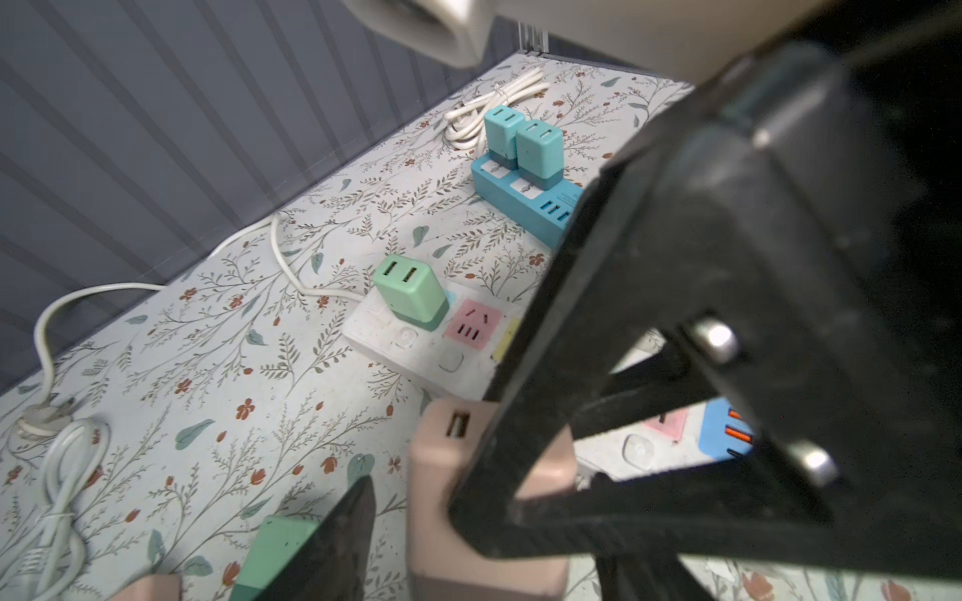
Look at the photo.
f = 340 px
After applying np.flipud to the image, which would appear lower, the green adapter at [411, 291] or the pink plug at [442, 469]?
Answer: the green adapter
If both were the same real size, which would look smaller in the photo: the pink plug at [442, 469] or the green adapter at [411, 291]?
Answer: the green adapter
